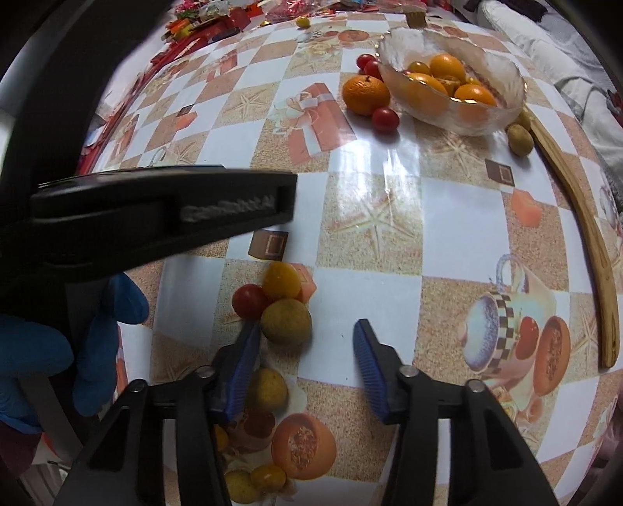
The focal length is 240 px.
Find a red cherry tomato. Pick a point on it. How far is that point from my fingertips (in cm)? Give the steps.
Where the fingertips would meet: pixel (307, 331), depth ≈ 12.9 cm
Red cherry tomato: pixel (249, 301), depth ≈ 12.9 cm
Ahead = object depth − fingertip depth = 12.9 − 12.9 = 0.0 cm
Right of the fingertips ≈ -3.2 cm
Down from the fingertips ≈ -1.7 cm
Distance = √(ahead² + right² + down²) = √(0.0² + (-3.2)² + (-1.7)²) = 3.6 cm
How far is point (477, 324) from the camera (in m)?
0.11
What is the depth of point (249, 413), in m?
0.13
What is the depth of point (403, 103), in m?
0.13
